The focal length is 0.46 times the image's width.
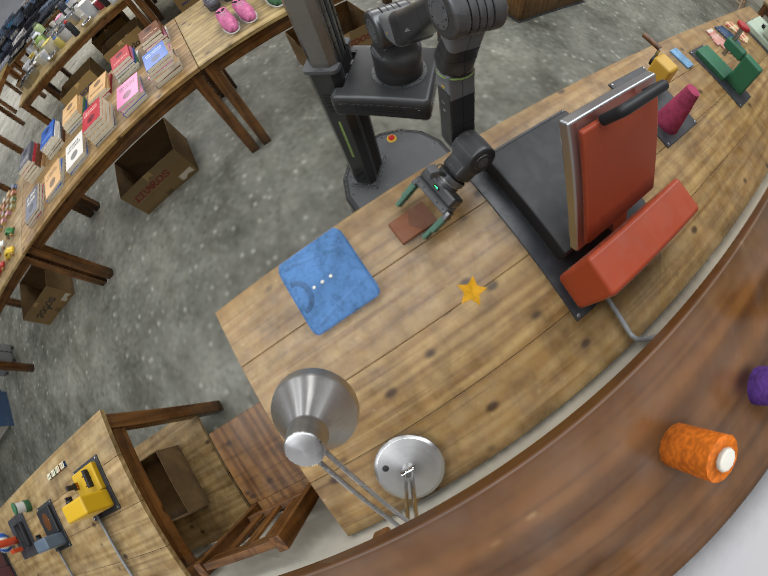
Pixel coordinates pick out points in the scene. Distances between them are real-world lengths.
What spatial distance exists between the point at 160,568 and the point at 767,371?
156.1 cm

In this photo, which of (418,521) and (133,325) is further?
(133,325)

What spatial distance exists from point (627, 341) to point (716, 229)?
54.2cm

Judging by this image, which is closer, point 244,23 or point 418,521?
point 418,521

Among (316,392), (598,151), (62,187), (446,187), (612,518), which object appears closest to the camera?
(612,518)

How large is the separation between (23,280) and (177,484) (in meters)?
2.429

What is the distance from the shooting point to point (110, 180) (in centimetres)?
224.5

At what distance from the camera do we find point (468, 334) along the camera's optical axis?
2.695ft

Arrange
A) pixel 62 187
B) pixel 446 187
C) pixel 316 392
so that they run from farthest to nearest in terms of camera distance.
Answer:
1. pixel 62 187
2. pixel 446 187
3. pixel 316 392

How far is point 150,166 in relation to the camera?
2.135 metres

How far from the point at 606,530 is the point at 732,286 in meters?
0.221

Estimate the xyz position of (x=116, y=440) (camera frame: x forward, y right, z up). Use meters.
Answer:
(0.938, -0.971, -0.553)

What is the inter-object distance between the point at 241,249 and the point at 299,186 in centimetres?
49.2

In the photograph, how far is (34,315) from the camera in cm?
186.7

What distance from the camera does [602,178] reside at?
1.874 feet

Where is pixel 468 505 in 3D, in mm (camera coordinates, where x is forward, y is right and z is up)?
(197, 56, -143)

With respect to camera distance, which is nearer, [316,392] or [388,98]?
[316,392]

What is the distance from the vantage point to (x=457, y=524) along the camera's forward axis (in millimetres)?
195

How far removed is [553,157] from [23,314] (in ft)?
11.824

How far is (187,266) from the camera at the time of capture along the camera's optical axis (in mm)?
1940

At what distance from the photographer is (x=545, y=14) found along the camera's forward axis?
6.584 ft

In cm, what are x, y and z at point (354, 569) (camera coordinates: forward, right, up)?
(19.6, -2.1, -20.1)

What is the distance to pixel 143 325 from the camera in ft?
6.275
